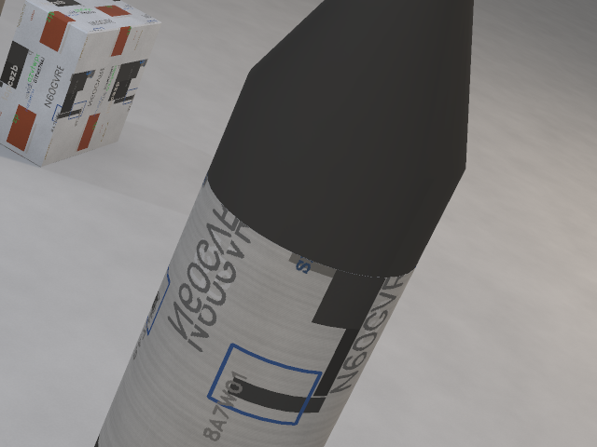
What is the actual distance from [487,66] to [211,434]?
1282mm

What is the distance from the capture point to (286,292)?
13.23 inches

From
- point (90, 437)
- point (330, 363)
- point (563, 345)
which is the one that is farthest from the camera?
point (563, 345)

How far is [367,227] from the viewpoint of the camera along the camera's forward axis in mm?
329

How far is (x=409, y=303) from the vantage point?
0.721 metres

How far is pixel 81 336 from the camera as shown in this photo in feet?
1.733

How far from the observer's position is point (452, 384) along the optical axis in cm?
64.2

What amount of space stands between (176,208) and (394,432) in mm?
222

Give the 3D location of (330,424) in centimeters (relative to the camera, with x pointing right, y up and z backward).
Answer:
(1.1, -6.8, -37.5)

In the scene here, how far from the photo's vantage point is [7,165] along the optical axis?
661 millimetres

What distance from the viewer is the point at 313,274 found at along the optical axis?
33.3 cm

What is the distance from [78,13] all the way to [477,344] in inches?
12.76

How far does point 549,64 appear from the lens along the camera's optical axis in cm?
180.6

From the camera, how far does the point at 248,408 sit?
352 millimetres

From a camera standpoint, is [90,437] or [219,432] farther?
[90,437]

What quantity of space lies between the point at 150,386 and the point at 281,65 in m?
0.116

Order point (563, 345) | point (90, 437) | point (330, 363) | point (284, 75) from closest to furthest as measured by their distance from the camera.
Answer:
point (284, 75) < point (330, 363) < point (90, 437) < point (563, 345)

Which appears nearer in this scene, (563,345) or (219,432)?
(219,432)

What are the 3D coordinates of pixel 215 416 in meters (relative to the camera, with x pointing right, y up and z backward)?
(-0.027, -0.062, -0.354)

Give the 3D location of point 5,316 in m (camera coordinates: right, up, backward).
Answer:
(-0.138, -0.044, -0.517)

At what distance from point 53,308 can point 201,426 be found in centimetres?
20.5

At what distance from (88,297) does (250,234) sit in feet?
0.816
